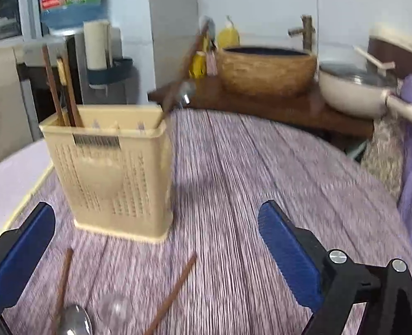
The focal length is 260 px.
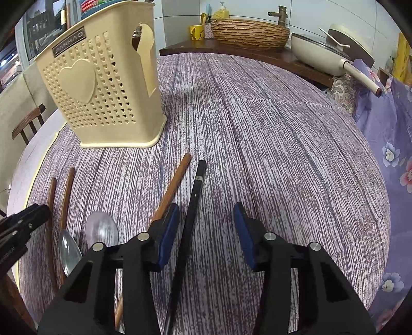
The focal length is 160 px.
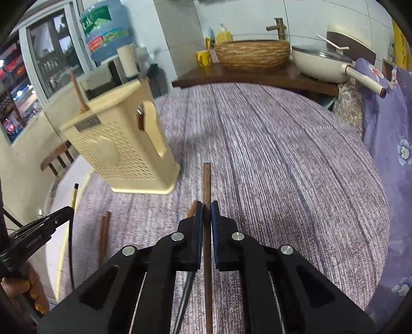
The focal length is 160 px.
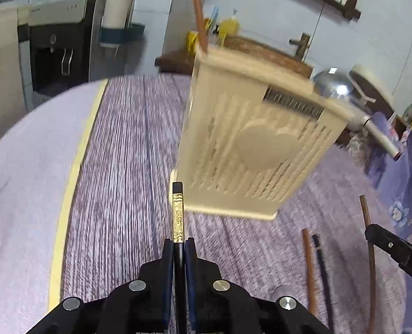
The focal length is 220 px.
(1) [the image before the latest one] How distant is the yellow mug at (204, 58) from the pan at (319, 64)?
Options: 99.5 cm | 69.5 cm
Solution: 69.5 cm
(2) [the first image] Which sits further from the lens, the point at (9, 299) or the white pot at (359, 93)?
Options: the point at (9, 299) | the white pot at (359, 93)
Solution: the white pot at (359, 93)
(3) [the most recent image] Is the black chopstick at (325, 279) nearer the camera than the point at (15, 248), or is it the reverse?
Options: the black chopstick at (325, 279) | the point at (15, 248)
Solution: the point at (15, 248)
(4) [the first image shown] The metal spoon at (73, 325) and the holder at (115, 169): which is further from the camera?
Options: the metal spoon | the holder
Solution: the holder
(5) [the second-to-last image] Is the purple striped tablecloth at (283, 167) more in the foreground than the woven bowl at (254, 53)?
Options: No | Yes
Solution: Yes
